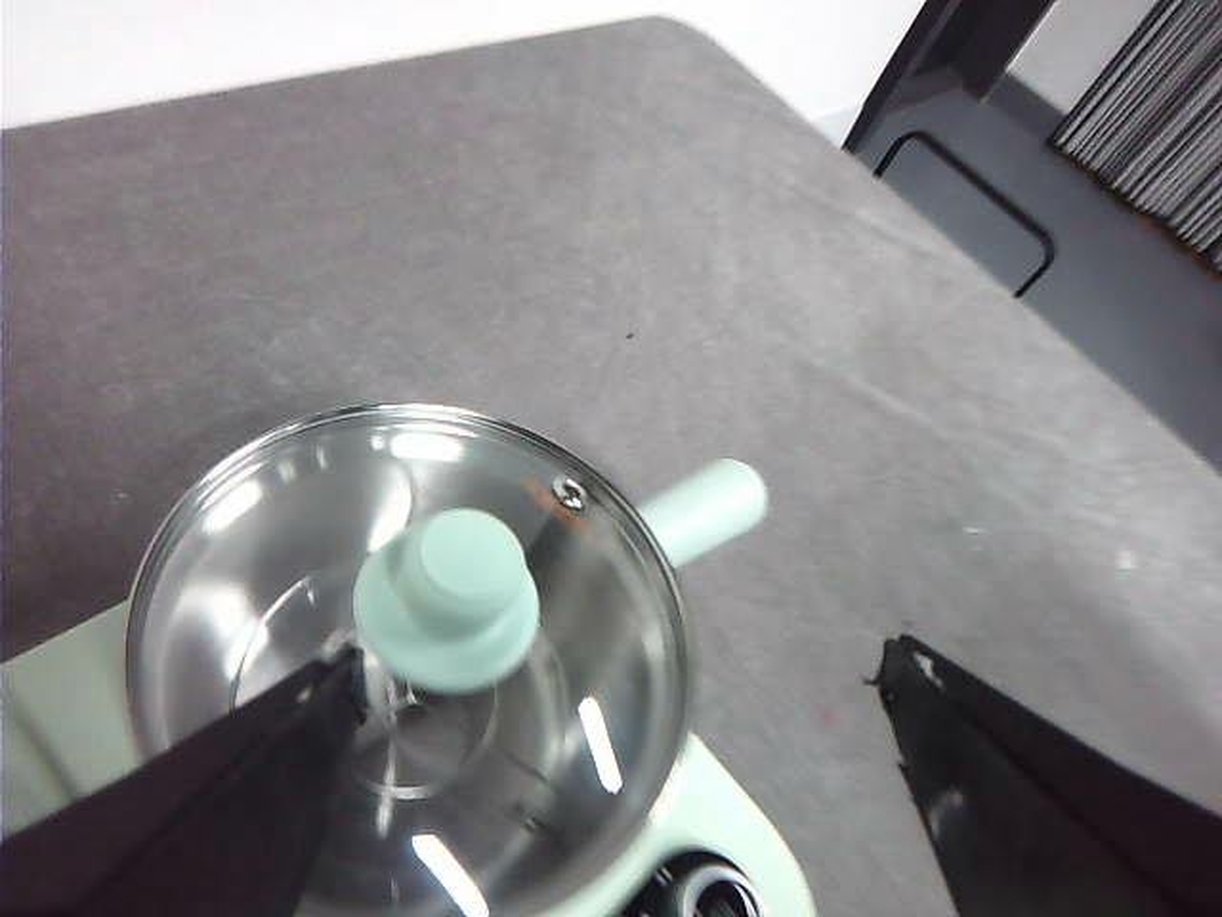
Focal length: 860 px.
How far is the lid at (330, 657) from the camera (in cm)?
23.4
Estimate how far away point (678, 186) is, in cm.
68.0
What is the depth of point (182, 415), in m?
0.419
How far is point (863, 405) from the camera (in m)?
0.607
